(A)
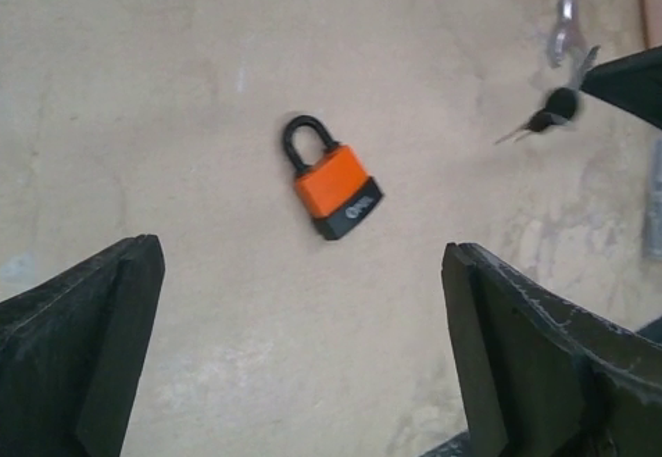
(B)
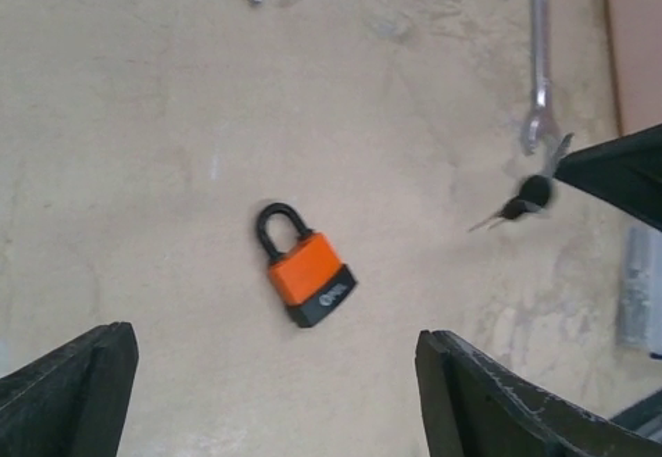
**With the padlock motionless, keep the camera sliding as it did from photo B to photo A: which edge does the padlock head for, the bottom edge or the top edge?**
The top edge.

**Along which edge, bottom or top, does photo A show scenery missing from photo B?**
Bottom.

